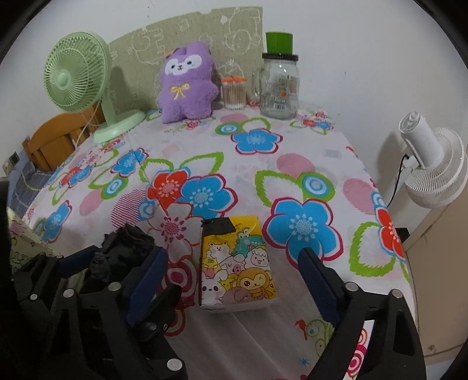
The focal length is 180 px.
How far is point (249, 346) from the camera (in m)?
0.097
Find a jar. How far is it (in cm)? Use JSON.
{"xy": [275, 82], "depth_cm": 28.5}
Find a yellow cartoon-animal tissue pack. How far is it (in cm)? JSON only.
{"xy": [236, 281], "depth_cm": 11.0}
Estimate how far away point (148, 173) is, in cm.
24.0
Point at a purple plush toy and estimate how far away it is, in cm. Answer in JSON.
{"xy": [189, 91], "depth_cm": 32.1}
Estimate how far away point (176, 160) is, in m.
0.256
